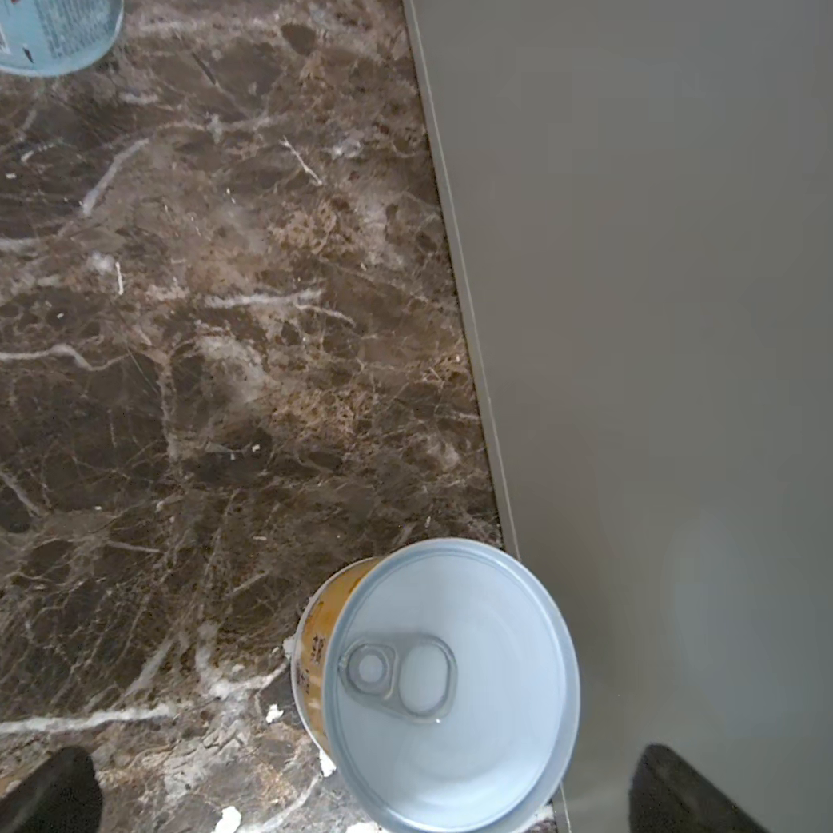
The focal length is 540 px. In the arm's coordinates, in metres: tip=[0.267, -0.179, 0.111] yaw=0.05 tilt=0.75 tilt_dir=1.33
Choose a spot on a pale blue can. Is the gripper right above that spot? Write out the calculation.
Pale blue can: at (40, 37)
Spot straight below the gripper: (281, 701)
Error right in the picture ≈ -0.098 m
Error up in the picture ≈ 0.225 m
Picture right, in the arm's axes = (cos(yaw), sin(yaw)) = (cos(0.05), sin(0.05)) = (0.999, 0.050)
Picture up, in the arm's axes = (-sin(yaw), cos(yaw)) = (-0.050, 0.999)
Move = error right × picture right + error up × picture up = -0.098 × (0.999, 0.050) + 0.225 × (-0.050, 0.999) = (-0.109, 0.220) m
Target = tip + move = (0.267, -0.179) + (-0.109, 0.220) = (0.158, 0.041) m
Distance to move = √((-0.109)² + 0.220²) = 0.246 m
Lined up (within 0.02 m)? 0.246 ≥ 0.02, so no
